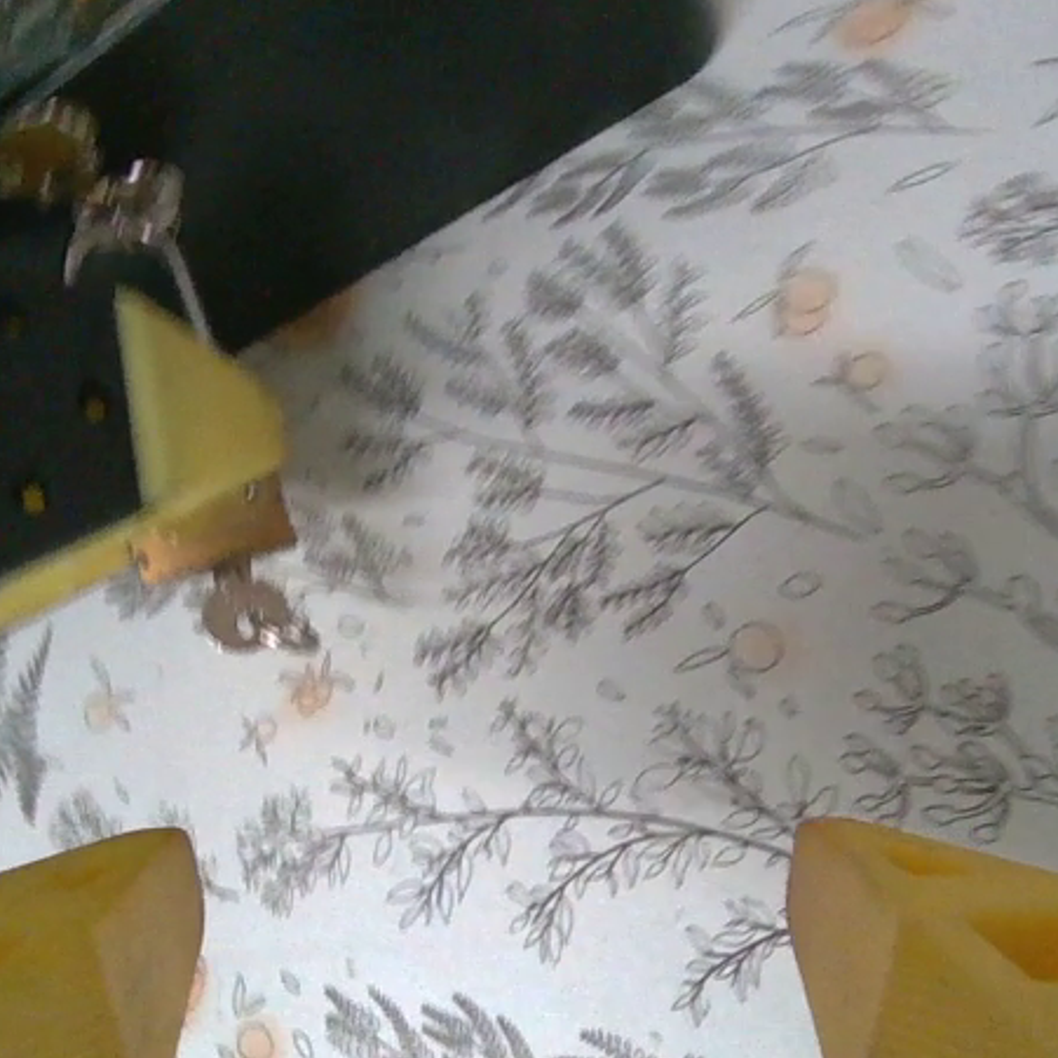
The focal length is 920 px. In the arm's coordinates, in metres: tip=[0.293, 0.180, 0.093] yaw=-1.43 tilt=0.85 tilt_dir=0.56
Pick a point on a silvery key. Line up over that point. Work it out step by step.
Silvery key: pixel (254, 613)
Where the gripper would land: (680, 846)
Gap right in the image ≈ -0.075 m
Gap up in the image ≈ 0.045 m
Image right, in the arm's axes = (cos(yaw), sin(yaw)) = (cos(-1.43), sin(-1.43)) = (0.140, -0.990)
Image up, in the arm's axes = (-sin(yaw), cos(yaw)) = (0.990, 0.140)
Move = gap right · image right + gap up · image up = -0.075 · (0.140, -0.990) + 0.045 · (0.990, 0.140) = (0.034, 0.081) m
Target = tip + move = (0.293, 0.180) + (0.034, 0.081) = (0.327, 0.261) m
Distance to move = √(0.034² + 0.081²) = 0.088 m
Lined up to begin with (within 0.02 m)? 0.088 ≥ 0.02, so no
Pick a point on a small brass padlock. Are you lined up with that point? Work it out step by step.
Small brass padlock: pixel (212, 531)
Where the gripper would land: (680, 846)
Gap right in the image ≈ -0.073 m
Gap up in the image ≈ 0.058 m
Image right, in the arm's axes = (cos(yaw), sin(yaw)) = (cos(-1.43), sin(-1.43)) = (0.140, -0.990)
Image up, in the arm's axes = (-sin(yaw), cos(yaw)) = (0.990, 0.140)
Move = gap right · image right + gap up · image up = -0.073 · (0.140, -0.990) + 0.058 · (0.990, 0.140) = (0.047, 0.080) m
Target = tip + move = (0.293, 0.180) + (0.047, 0.080) = (0.340, 0.260) m
Distance to move = √(0.047² + 0.080²) = 0.093 m
Lined up (within 0.02 m)? 0.093 ≥ 0.02, so no
